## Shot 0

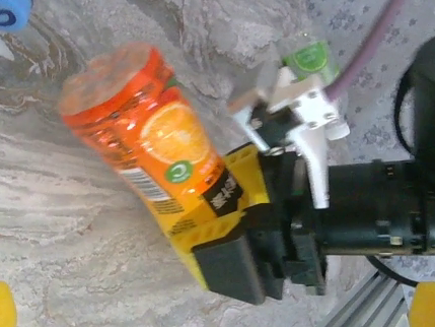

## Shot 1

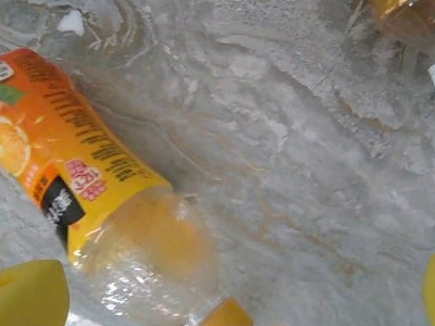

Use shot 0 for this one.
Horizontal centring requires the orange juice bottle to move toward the right.
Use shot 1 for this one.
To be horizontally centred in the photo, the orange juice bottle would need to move right.
